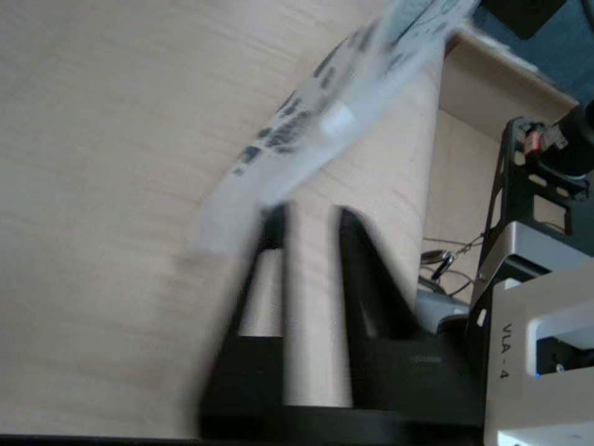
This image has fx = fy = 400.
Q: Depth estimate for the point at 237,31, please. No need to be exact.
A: 28 centimetres.
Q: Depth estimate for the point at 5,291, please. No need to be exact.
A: 16 centimetres.
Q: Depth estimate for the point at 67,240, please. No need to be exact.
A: 18 centimetres.
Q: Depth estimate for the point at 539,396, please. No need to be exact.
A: 37 centimetres.
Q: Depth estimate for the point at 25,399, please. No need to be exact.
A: 15 centimetres.
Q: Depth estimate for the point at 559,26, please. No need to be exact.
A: 117 centimetres.
